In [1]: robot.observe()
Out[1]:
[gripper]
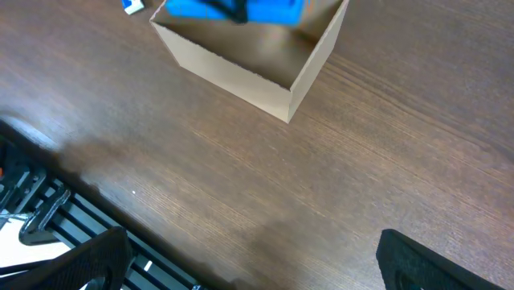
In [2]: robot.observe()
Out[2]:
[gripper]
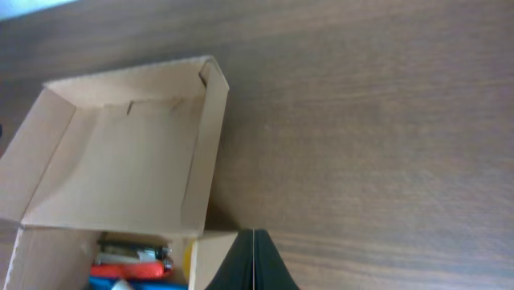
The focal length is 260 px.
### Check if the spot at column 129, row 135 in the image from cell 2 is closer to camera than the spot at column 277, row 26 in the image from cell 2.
Yes.

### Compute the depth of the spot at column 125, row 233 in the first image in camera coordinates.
Around 0.092 m.

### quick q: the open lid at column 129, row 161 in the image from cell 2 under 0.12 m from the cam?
No.

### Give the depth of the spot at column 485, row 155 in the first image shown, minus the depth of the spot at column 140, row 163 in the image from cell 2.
0.093 m.

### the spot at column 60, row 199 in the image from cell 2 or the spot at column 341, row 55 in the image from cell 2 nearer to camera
The spot at column 60, row 199 in the image from cell 2.

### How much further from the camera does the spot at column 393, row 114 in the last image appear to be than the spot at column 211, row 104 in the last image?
Around 0.043 m.

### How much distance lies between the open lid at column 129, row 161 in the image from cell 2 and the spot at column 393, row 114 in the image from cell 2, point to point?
Around 0.262 m.

